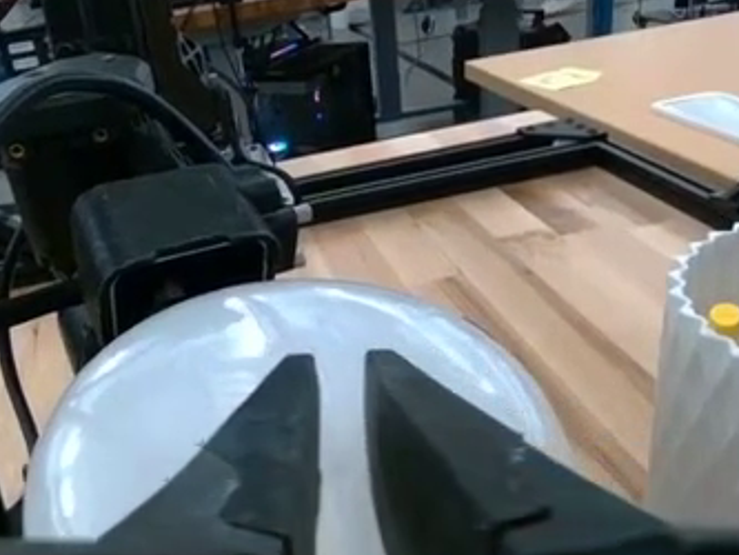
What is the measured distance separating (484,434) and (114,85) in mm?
177

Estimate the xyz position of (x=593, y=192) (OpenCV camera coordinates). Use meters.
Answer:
(0.182, -0.071, 0.622)

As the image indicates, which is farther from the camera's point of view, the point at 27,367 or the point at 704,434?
the point at 27,367

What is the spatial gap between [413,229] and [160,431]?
0.485 metres

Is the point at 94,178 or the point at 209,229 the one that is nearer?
the point at 209,229

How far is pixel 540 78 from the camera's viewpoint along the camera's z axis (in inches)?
38.47

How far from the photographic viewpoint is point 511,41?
7.145 feet

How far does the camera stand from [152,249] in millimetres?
167

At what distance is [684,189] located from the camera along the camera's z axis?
0.572m

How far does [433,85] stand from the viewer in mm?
3594

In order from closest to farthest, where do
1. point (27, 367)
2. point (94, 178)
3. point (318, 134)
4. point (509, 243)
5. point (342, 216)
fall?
point (94, 178) → point (27, 367) → point (509, 243) → point (342, 216) → point (318, 134)

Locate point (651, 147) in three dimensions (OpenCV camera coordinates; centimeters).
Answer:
(26.1, -12.2, 71.4)

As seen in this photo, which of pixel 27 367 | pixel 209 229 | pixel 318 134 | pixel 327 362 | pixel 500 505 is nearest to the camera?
pixel 500 505

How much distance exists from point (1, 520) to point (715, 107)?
2.627 ft

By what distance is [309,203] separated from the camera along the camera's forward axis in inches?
24.57

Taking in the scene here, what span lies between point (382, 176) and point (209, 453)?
0.618 meters

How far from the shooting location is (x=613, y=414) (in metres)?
0.380

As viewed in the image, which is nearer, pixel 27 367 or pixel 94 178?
pixel 94 178

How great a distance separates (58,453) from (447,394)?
74 mm

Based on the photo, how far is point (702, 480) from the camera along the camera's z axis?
0.243 metres

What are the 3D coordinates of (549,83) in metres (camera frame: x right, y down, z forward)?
(0.223, -0.247, 0.949)

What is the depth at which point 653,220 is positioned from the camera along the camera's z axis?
56.6 centimetres

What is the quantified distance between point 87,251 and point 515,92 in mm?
866
